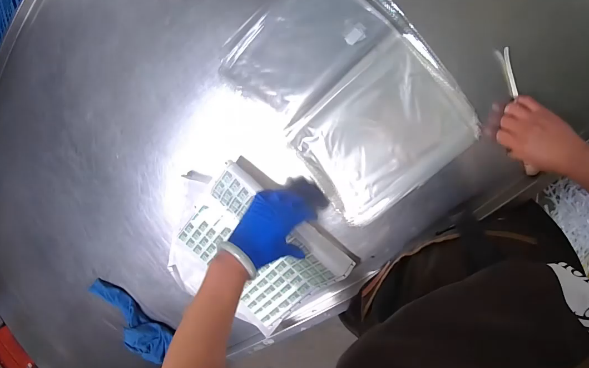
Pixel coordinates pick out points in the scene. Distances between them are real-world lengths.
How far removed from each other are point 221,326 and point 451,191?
1.246 ft

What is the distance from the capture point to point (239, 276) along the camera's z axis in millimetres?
407

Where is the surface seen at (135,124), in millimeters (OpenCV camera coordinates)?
(-287, -108, 564)

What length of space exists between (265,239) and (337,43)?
28.6 cm

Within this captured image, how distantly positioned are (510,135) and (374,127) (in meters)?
0.191

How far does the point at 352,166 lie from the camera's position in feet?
1.595

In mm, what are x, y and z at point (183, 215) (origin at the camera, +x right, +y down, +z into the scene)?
(-197, 55, 585)

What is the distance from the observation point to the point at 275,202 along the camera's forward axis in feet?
1.509

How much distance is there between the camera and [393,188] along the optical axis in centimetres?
47.9

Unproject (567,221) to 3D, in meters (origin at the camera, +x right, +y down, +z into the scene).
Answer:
(0.799, 0.108, 0.770)

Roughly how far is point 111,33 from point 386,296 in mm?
622

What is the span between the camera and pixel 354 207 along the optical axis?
49.7cm

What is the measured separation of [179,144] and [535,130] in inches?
21.26

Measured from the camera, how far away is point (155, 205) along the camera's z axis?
59.6 centimetres

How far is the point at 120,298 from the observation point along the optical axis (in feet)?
2.172

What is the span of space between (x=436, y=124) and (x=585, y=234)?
733 millimetres

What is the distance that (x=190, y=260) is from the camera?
0.601m

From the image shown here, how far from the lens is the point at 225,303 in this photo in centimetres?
38.6
